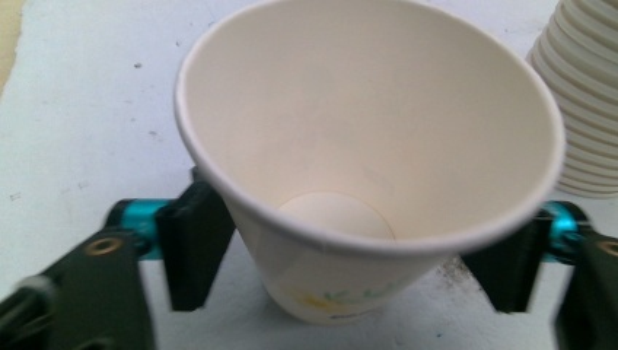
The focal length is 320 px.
**Question:** Estimate depth: the cup at 365,153. Use m. No need to be exact. Answer in JSON.
**Answer:** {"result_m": 0.11}

**Question:** Which is the more faraway one, point 510,44 or point 413,321? Answer in JSON.
**Answer:** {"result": "point 510,44"}

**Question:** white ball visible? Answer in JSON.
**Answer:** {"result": false}

